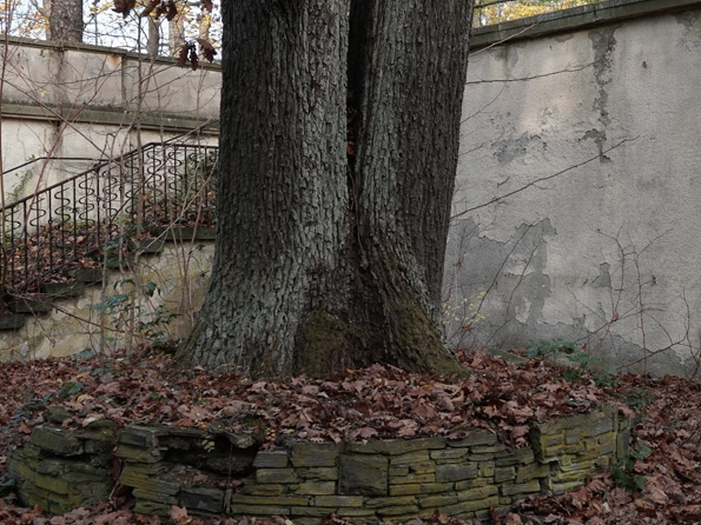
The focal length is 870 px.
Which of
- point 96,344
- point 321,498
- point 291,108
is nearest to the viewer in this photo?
point 321,498

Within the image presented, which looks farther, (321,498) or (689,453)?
(689,453)

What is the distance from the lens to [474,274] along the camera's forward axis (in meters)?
8.35

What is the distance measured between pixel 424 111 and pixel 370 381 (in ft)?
5.46

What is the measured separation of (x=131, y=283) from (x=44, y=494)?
13.7ft

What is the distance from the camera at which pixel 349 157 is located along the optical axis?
5.08 metres

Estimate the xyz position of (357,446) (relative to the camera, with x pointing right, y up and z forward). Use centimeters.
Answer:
(4, -83, 400)

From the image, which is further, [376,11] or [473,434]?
[376,11]

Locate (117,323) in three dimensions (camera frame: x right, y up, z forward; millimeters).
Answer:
(-2008, -518, 7731)

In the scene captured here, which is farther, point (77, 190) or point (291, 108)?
point (77, 190)

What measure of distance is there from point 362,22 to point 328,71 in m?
0.53

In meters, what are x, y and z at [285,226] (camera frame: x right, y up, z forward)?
(-0.35, 0.20, 4.83)

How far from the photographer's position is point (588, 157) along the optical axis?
7482 millimetres

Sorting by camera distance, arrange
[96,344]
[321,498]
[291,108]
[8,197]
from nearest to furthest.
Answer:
[321,498] < [291,108] < [96,344] < [8,197]

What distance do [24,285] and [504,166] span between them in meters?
4.85

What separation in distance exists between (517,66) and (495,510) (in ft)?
16.1

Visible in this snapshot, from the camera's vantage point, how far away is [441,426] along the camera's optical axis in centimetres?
418

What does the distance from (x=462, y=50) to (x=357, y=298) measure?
168 cm

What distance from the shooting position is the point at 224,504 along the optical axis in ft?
13.3

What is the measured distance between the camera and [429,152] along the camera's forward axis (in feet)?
17.1

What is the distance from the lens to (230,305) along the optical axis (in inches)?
195

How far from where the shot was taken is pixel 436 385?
4.61 m

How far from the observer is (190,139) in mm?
11451
